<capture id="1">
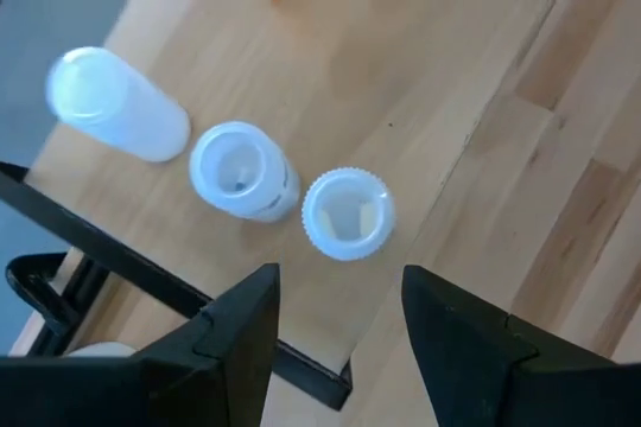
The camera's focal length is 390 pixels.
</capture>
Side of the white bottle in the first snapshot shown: left.
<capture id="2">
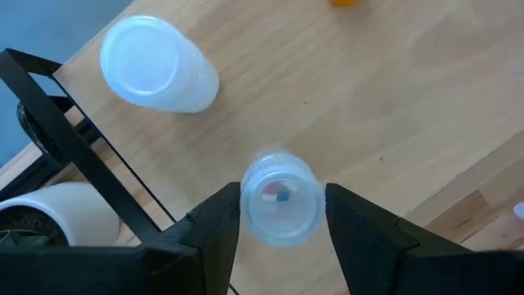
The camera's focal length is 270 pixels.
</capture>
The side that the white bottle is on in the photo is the left.
